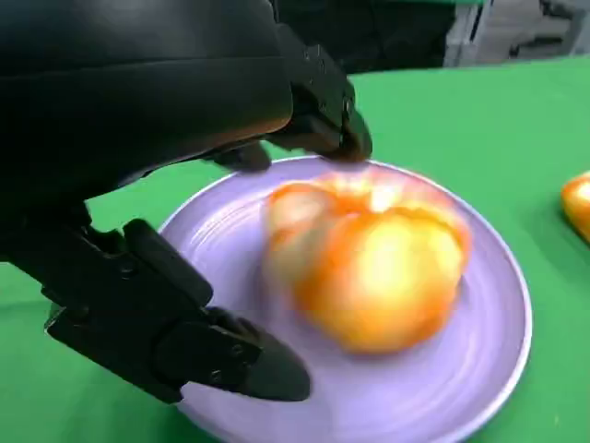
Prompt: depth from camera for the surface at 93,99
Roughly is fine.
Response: 6 cm

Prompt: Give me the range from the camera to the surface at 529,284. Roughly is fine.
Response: 21 cm

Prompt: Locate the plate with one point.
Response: 489,370

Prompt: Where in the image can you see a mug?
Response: I can't tell, because I don't see any mug.

